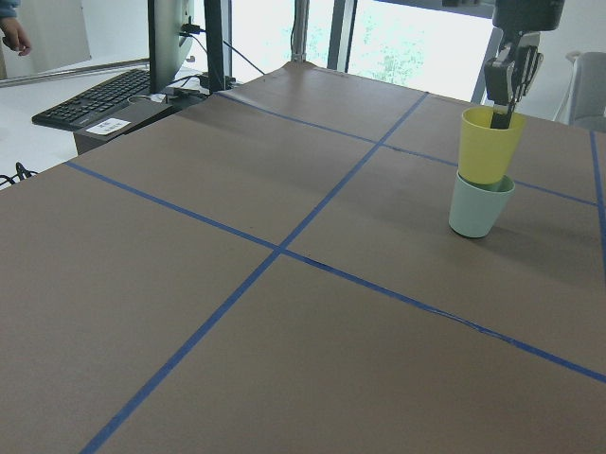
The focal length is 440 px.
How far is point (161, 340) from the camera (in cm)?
43.8
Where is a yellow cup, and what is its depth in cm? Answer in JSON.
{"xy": [490, 146], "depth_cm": 54.8}
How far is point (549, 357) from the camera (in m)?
0.469
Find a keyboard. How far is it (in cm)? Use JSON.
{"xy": [95, 100], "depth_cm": 111.0}
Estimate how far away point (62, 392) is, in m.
0.383
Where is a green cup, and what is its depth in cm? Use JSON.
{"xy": [479, 205], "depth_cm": 58.7}
